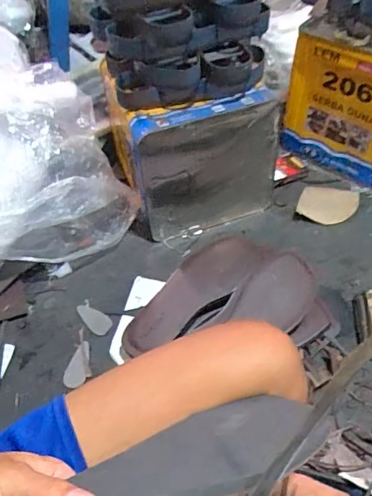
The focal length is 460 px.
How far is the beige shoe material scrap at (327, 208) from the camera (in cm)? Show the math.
Opposite edges: (297, 201), (357, 210)
Physical span ~ 11.3 cm
Apparent span = sqrt((357 - 297)**2 + (210 - 201)**2) = 61 px
Distance from the camera = focal length * physical span / apparent span = 460 * 11.3 / 61 = 85.2 cm
